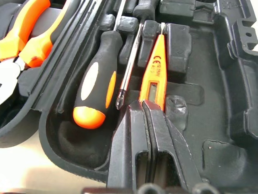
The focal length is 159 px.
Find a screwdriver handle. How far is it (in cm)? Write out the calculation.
Position in the image: (95, 86)
Opposite edges: (84, 74), (115, 84)
Size in the image = √((115 − 84)² + (84 − 74)²) = 33 px
True size ≈ 2.3 cm
Depth = focal length × true size ÷ size in the image = 159 × 2.3 ÷ 33 = 11.1 cm
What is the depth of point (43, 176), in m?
0.10
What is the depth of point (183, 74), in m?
0.13
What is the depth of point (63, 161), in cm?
8.3
